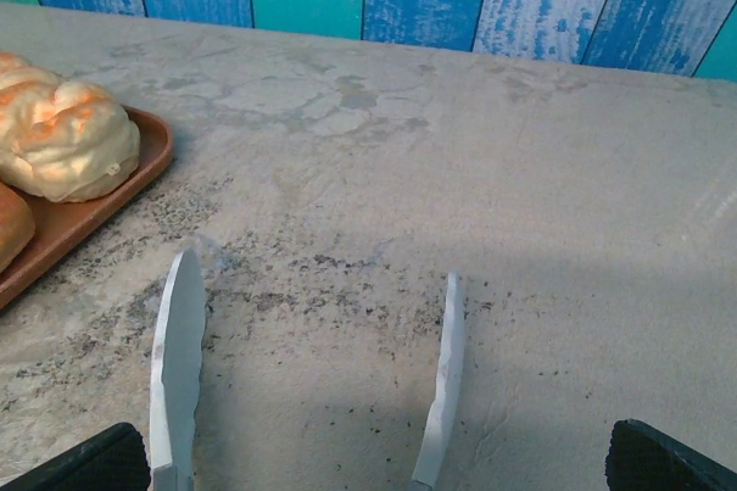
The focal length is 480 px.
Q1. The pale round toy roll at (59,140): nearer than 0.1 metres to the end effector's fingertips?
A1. No.

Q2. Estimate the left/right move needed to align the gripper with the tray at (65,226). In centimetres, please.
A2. 15.1 centimetres left.

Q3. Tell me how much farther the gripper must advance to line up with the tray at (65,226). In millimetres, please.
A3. 145 millimetres.

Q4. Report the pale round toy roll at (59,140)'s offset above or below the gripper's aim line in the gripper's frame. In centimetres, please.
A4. 3.1 centimetres up.

